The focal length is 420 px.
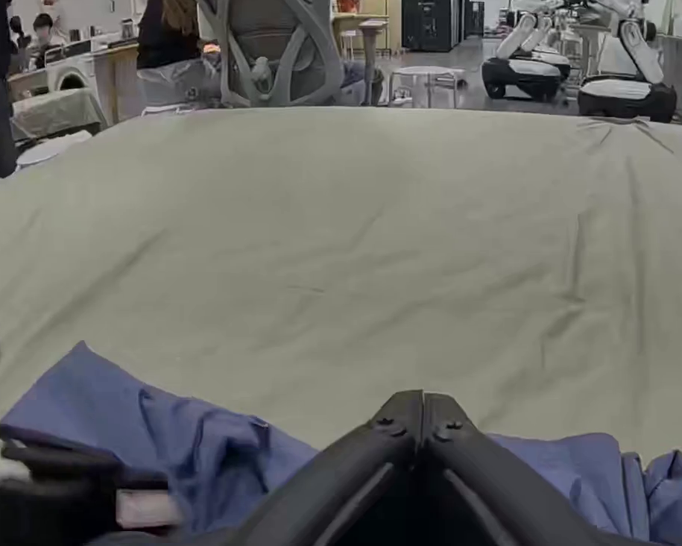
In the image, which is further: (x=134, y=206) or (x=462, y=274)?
(x=134, y=206)

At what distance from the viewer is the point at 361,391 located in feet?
0.98

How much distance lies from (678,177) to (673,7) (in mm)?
3175

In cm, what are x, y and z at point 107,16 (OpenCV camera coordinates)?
(-433.5, -415.6, 587.5)

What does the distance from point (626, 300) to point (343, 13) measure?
1.80 metres

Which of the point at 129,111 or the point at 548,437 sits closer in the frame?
the point at 548,437

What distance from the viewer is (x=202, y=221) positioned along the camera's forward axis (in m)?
0.56

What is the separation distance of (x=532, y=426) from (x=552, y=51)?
4129 mm

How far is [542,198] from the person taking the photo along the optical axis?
20.52 inches

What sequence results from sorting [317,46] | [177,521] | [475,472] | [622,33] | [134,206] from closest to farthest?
[475,472] < [177,521] < [134,206] < [317,46] < [622,33]

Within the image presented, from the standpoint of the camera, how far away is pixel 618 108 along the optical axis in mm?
2210

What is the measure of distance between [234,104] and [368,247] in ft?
3.88

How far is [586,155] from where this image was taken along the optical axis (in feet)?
2.14

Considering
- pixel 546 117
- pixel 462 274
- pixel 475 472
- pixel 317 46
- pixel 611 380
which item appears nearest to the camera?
pixel 475 472

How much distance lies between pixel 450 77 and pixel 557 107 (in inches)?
59.07

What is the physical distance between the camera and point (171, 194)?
65.5 centimetres

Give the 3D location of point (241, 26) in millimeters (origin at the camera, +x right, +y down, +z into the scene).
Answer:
(-356, -775, 1210)

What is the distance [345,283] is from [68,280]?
337 mm

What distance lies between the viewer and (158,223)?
22.31 inches

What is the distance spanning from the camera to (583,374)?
274 millimetres

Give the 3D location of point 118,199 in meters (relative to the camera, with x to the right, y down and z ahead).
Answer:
(-0.381, -0.109, 0.661)

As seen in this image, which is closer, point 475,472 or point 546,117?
point 475,472

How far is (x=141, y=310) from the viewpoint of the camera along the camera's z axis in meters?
0.40
